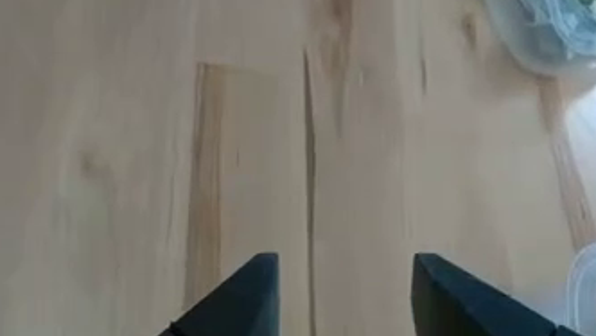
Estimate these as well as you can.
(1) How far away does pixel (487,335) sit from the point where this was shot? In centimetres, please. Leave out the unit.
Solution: 7.3
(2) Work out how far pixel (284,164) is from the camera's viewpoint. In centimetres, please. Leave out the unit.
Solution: 22.1
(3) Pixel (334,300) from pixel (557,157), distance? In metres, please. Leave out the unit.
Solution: 0.132
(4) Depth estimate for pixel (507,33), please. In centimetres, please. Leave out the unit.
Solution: 28.5
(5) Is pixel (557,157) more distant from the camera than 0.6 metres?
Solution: Nope
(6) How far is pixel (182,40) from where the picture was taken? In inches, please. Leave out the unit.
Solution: 9.0
